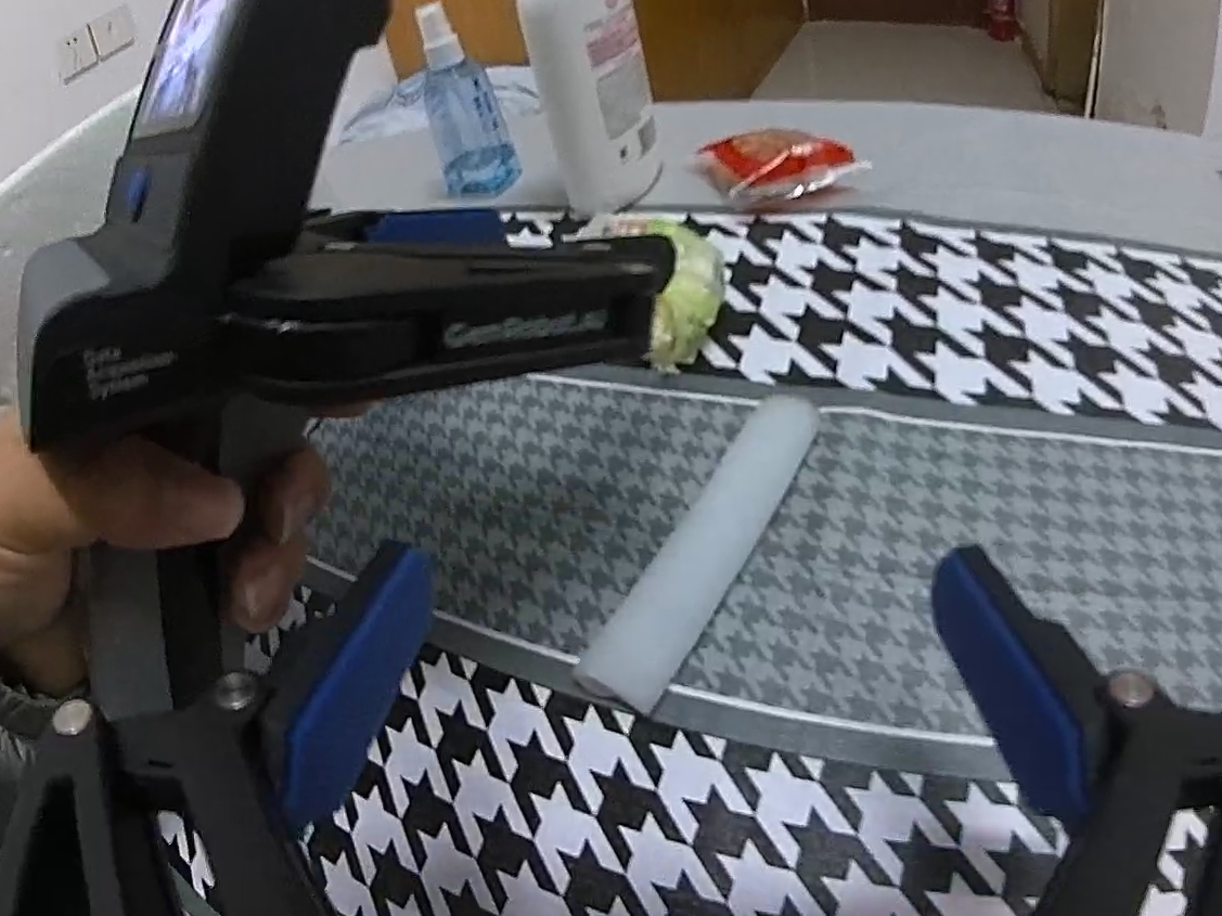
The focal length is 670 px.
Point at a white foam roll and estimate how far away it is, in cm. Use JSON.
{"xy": [670, 604], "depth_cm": 16.7}
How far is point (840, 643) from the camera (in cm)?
16.1
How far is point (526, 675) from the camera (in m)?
0.166
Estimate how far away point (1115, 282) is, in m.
0.247
